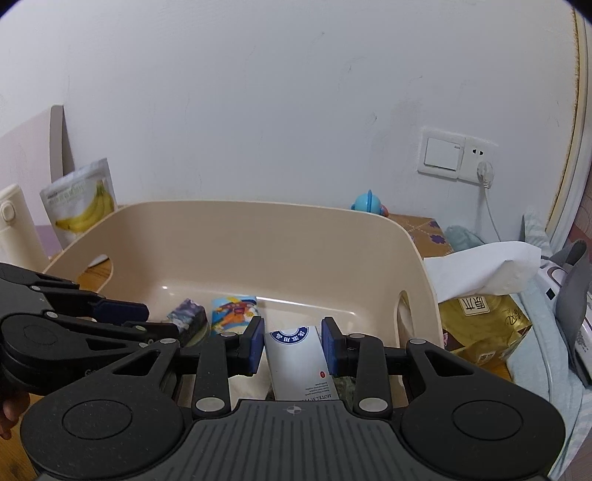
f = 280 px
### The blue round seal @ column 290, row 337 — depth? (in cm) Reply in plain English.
Along the camera's viewing axis, the blue round seal @ column 290, row 337 is 13.5 cm out.

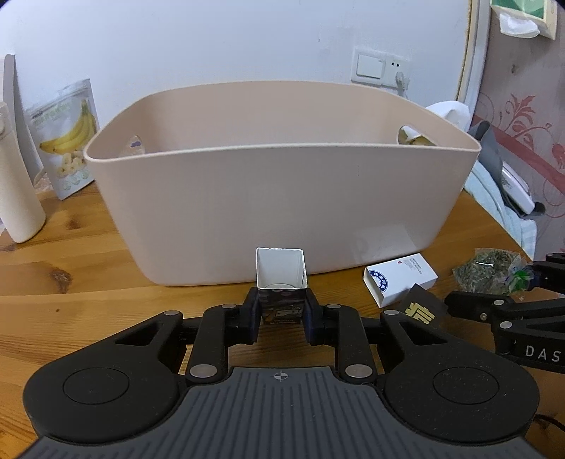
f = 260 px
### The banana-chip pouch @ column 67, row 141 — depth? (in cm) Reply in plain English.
Along the camera's viewing axis, the banana-chip pouch @ column 67, row 141 is 25.9 cm out.

